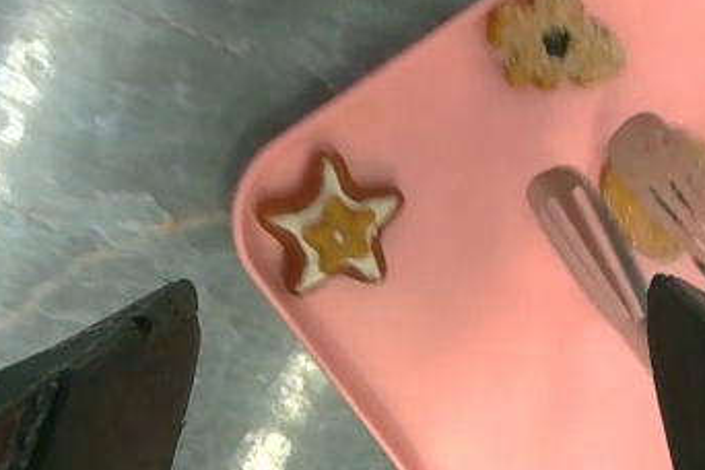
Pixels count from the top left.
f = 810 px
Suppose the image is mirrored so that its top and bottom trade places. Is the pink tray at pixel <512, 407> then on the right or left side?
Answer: right
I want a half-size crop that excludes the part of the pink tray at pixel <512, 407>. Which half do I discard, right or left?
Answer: right
